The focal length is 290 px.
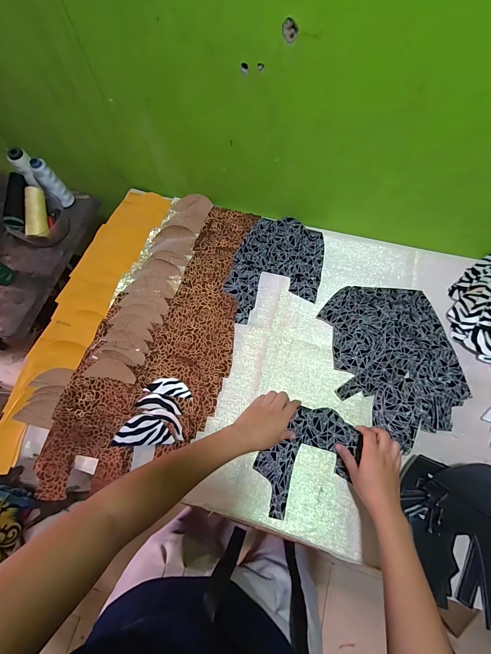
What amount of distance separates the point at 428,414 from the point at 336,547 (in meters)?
0.270

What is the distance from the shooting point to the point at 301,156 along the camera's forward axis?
0.522 metres

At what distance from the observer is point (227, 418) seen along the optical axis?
53.6 cm

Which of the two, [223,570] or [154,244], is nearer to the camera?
[223,570]

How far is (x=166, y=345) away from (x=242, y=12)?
51.0cm

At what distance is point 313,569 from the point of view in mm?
1065

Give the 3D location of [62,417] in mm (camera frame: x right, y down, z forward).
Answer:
(-329, 163, 527)

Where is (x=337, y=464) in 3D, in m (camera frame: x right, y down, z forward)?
(0.157, 0.235, 0.501)

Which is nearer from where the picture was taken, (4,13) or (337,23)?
(337,23)

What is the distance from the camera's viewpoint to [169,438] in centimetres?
52.0

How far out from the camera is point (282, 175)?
57.6 cm

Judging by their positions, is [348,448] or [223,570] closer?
[223,570]

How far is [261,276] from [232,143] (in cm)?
25.5

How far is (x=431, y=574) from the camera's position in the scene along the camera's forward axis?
0.429 metres

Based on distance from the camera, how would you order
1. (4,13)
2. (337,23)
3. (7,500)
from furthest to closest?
1. (7,500)
2. (4,13)
3. (337,23)

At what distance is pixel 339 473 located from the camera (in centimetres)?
49.5

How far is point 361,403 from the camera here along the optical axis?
535mm

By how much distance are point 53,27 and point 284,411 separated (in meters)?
0.707

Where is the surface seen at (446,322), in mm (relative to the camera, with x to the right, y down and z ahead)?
(401, -9, 583)

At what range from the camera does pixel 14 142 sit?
29.44 inches

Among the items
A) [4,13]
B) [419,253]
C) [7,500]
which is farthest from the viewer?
[7,500]

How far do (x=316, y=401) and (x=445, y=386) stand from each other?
0.229 metres

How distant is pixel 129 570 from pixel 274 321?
0.492m
